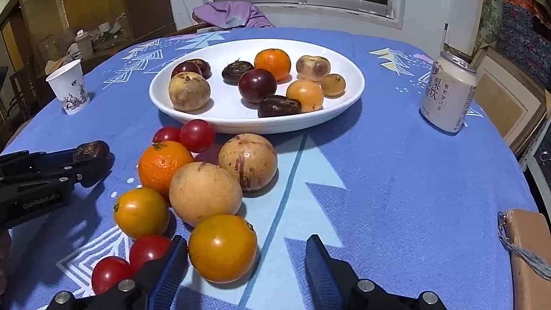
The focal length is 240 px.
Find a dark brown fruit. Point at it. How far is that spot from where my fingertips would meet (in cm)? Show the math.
Where the fingertips would meet: pixel (249, 244), depth ≈ 12.9 cm
Dark brown fruit: pixel (274, 106), depth ≈ 19.3 cm
Forward = object depth − fingertip depth = 19.3 − 12.9 = 6.4 cm
Right of the fingertips ≈ 2.2 cm
Down from the fingertips ≈ -9.9 cm
Straight-line distance = √(forward² + right² + down²) = √(6.4² + 2.2² + (-9.9)²) = 12.0 cm
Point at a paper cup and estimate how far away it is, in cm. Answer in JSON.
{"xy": [67, 82], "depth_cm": 27.7}
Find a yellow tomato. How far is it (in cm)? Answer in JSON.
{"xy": [223, 242], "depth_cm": 11.5}
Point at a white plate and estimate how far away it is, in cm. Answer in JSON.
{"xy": [226, 109], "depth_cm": 24.2}
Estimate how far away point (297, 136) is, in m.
0.216
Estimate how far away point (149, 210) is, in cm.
13.6
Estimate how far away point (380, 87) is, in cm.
28.4
